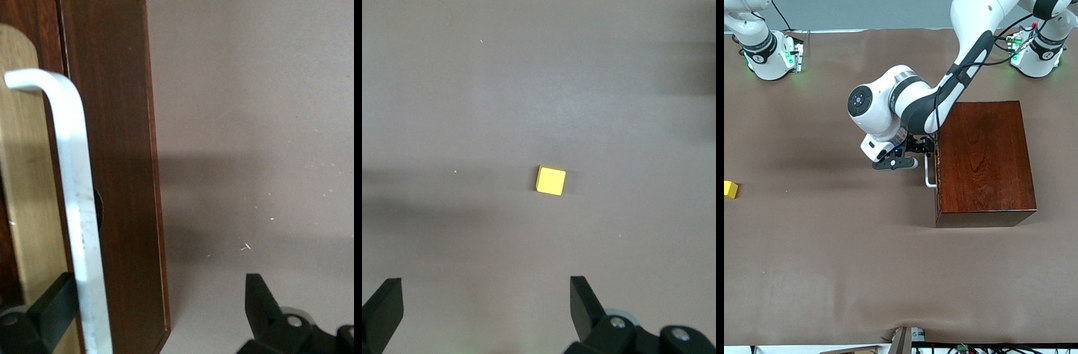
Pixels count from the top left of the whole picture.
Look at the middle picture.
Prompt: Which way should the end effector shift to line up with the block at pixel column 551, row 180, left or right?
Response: Going by the photo, right.

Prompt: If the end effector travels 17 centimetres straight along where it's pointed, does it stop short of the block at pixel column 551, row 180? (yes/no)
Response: Yes.

